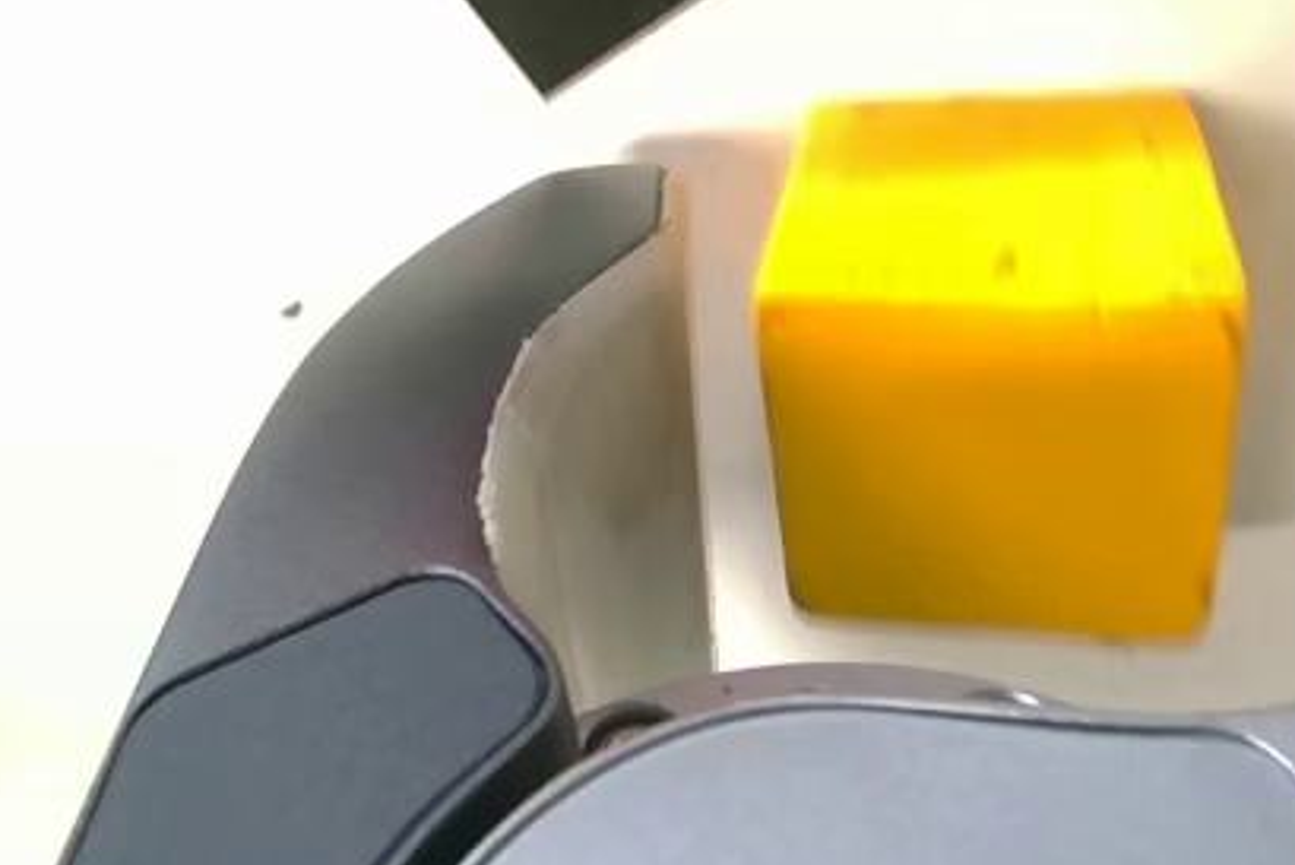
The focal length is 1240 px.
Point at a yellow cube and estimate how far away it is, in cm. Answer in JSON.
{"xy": [1005, 289], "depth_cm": 10.3}
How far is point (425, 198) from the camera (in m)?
0.157
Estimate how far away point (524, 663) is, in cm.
6.8
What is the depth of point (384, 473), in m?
0.081
